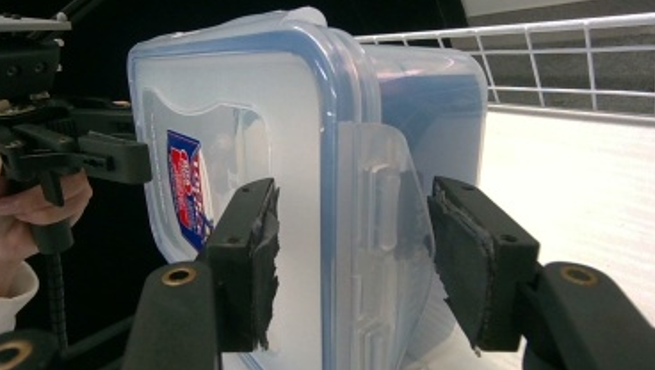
[request] Is it the case that pixel (463, 4) is closer to the camera than pixel (123, 111)? (yes/no)
[reply] no
[request] What's the distance from my viewpoint to pixel (232, 260), in cm? No need to be exact.
[reply] 7 cm
[request] Depth to pixel (456, 22), please. Measure in cm. No need to be exact.
[reply] 180 cm
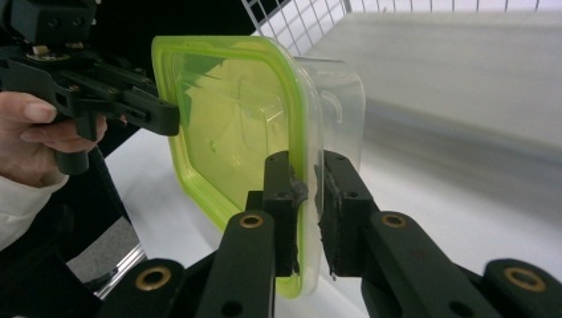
[request] Is it the case that pixel (125, 174) is closer to the camera than pixel (493, 188)? (yes/no)
[reply] no
[request] What's the distance from my viewpoint to pixel (66, 215), in cm? No need to be exact.
[reply] 42 cm
[request] Depth to pixel (51, 269), please. Measure in cm. No need to be exact.
[reply] 43 cm
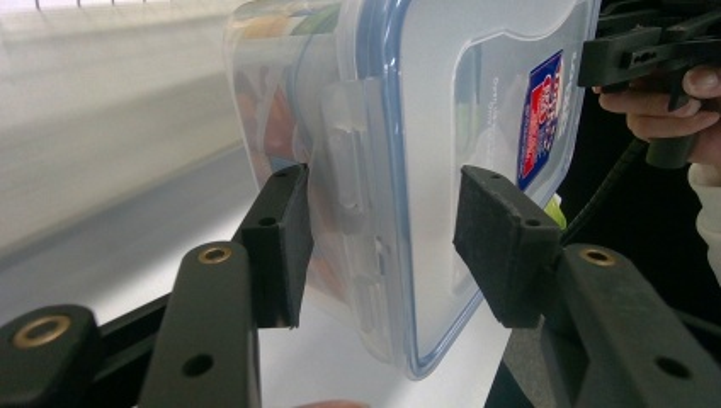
[request] Is it the case that pixel (124, 232) is closer to the camera than pixel (434, 33)? (yes/no)
[reply] no
[request] What's the distance from my viewpoint to pixel (283, 175), in cm? No need to be exact.
[reply] 10 cm
[request] Depth to pixel (388, 153), please. Measure in cm. No need to be exact.
[reply] 9 cm
